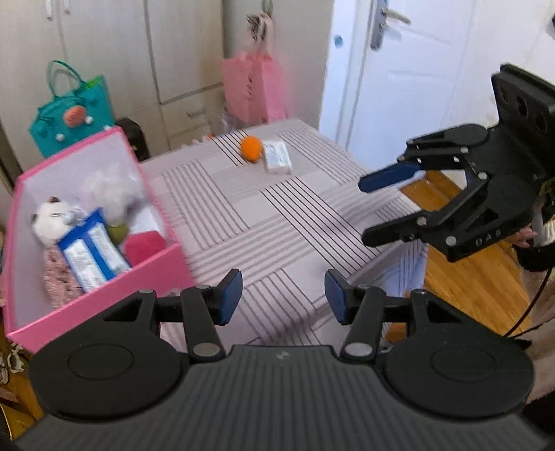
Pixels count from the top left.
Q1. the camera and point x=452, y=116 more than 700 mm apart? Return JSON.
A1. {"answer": true}

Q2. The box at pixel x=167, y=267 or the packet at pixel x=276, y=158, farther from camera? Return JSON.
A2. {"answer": "packet"}

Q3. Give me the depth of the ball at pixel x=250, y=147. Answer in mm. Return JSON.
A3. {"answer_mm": 457}

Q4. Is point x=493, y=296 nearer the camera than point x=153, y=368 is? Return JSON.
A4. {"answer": false}

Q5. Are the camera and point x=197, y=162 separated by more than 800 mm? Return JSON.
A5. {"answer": false}

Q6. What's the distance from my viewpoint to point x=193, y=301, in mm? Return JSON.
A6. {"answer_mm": 92}

